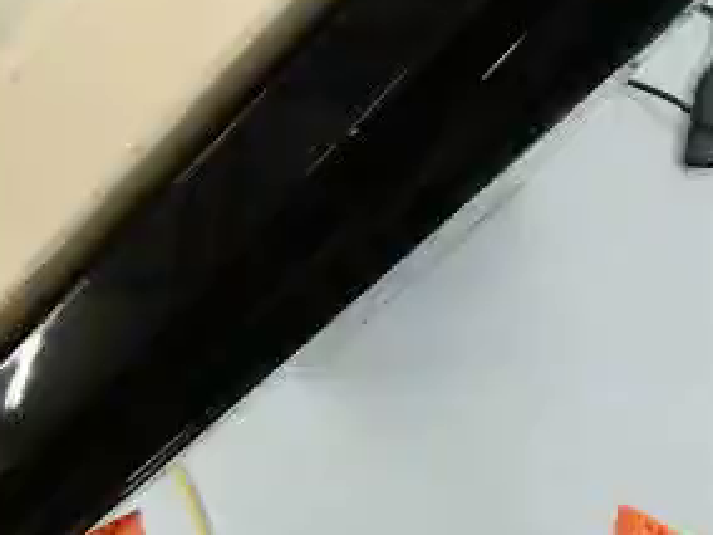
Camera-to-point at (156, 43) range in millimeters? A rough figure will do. Roughly 113 mm
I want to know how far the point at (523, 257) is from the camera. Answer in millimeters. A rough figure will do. Roughly 890 mm
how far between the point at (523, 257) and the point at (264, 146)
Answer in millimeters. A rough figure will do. Roughly 817 mm
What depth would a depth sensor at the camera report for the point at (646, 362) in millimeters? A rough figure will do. Roughly 865 mm
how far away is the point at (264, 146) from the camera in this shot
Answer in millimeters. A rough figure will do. Roughly 115 mm
